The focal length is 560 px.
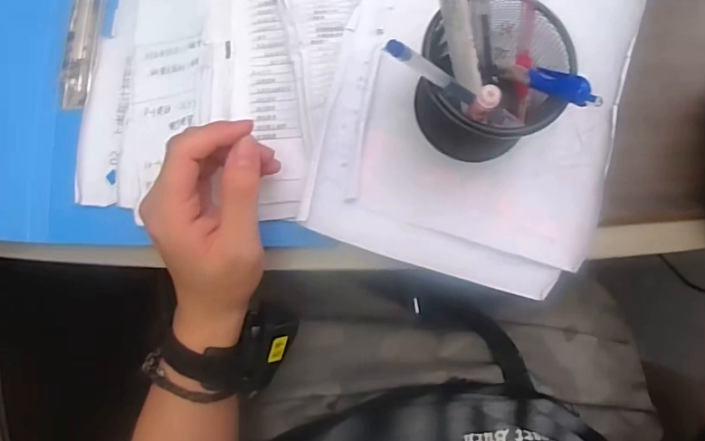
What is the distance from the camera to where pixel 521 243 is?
373 millimetres

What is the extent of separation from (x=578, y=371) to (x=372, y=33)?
353 mm

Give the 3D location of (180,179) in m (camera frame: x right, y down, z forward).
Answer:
(-0.097, -0.022, 0.303)

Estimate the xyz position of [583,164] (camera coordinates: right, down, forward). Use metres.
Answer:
(0.165, -0.039, 0.375)

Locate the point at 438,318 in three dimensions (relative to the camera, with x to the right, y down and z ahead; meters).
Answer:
(0.081, 0.094, 0.523)

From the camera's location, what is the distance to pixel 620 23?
0.38 meters

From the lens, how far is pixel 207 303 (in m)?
0.34

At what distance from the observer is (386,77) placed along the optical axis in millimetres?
385

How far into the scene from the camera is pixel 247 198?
1.062ft

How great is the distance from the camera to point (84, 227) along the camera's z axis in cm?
39.9

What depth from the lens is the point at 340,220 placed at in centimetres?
37.5

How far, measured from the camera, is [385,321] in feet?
1.74

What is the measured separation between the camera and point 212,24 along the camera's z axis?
1.289 feet
